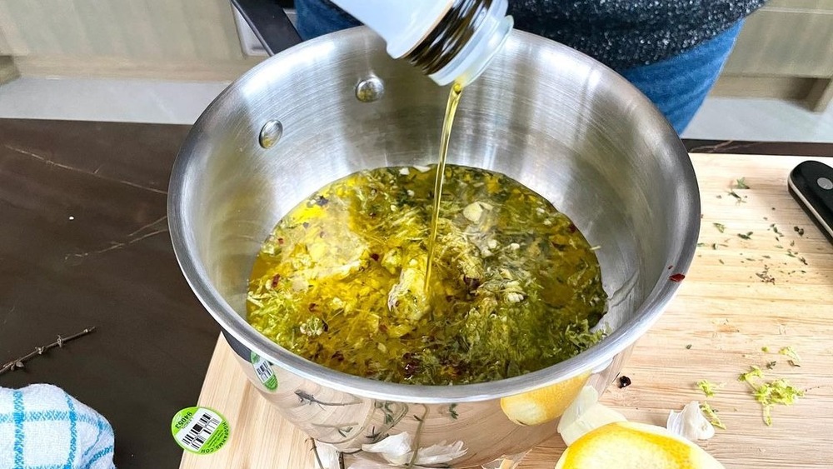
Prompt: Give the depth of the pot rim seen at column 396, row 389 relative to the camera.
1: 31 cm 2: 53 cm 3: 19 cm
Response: 1

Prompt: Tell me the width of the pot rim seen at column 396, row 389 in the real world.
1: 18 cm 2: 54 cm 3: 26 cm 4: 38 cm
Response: 1

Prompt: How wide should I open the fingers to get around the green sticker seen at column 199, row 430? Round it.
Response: 3 cm

